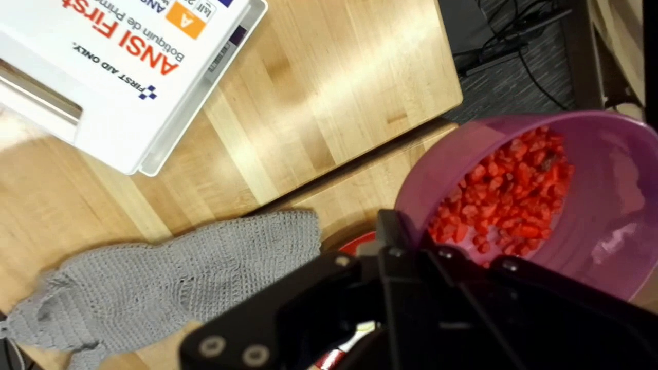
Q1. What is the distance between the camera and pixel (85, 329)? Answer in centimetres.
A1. About 45 cm from the camera.

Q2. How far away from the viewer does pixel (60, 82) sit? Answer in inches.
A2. 12 in.

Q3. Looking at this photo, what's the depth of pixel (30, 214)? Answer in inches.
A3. About 16 in from the camera.

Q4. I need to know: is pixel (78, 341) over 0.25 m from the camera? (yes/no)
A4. Yes.

